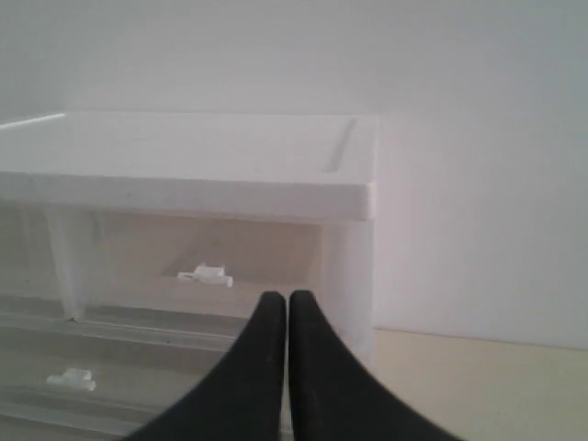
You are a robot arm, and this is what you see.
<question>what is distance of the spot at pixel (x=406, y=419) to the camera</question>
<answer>6.5 centimeters.</answer>
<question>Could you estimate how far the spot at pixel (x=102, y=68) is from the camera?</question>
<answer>48.2 centimeters.</answer>
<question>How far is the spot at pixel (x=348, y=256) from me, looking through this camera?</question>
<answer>23.7 centimeters.</answer>
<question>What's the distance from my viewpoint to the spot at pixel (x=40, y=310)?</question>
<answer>29.7 centimeters.</answer>
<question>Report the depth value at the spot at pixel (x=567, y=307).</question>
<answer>46.7 centimeters.</answer>
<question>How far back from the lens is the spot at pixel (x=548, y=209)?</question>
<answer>43.9 centimeters.</answer>
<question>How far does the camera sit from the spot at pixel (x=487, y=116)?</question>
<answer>42.2 centimeters.</answer>
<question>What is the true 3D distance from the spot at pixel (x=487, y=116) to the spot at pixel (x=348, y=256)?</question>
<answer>26.2 centimeters.</answer>
